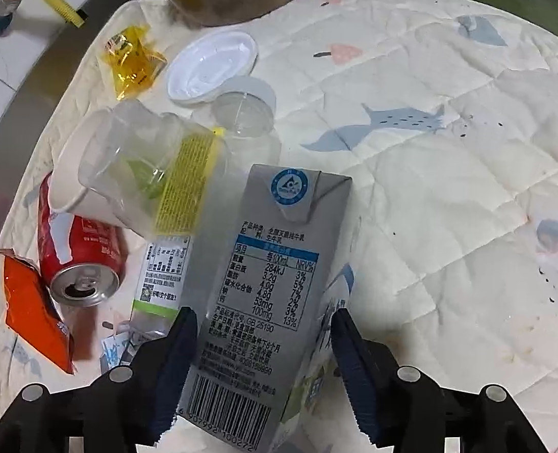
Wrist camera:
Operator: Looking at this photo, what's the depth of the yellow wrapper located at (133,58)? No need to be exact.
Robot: The z-distance from the camera to the yellow wrapper located at (133,58) is 11 in.
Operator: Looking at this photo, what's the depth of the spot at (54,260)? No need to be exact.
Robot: The z-distance from the camera to the spot at (54,260) is 7 in.
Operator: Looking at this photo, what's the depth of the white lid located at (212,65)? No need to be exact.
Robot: The z-distance from the camera to the white lid located at (212,65) is 11 in.
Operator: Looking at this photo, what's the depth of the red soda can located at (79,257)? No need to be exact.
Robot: The z-distance from the camera to the red soda can located at (79,257) is 7 in.
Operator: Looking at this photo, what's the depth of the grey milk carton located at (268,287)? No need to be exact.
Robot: The z-distance from the camera to the grey milk carton located at (268,287) is 4 in.
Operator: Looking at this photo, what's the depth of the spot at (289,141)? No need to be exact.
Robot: The z-distance from the camera to the spot at (289,141) is 8 in.
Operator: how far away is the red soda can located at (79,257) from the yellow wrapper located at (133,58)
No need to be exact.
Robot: The red soda can located at (79,257) lies at a distance from the yellow wrapper located at (133,58) of about 9 in.
